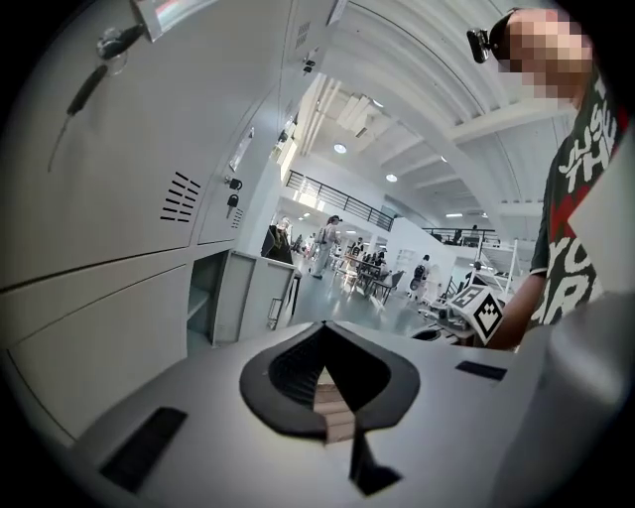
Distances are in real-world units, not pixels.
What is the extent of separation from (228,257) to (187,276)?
25.8 cm

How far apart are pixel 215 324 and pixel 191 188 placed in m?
0.542

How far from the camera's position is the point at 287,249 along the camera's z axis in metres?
1.380

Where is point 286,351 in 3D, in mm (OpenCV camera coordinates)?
(-17, 52, 71)

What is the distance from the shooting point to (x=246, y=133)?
248mm

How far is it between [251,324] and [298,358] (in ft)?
1.922

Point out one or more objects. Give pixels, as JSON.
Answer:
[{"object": "hall", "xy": [327, 239]}]

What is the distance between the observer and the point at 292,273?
0.574 meters

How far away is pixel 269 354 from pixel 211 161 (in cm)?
27.1

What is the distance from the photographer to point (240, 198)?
0.394 m

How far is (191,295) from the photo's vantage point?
43.3cm

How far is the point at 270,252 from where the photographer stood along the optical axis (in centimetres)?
129.2

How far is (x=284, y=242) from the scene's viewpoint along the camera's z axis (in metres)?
1.362

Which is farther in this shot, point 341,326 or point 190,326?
point 190,326

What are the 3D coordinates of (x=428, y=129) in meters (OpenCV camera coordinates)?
(1.229, -1.408, 1.183)

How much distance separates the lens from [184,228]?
180mm

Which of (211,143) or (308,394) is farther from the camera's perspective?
(211,143)

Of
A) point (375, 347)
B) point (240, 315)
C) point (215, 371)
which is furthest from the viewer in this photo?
point (240, 315)
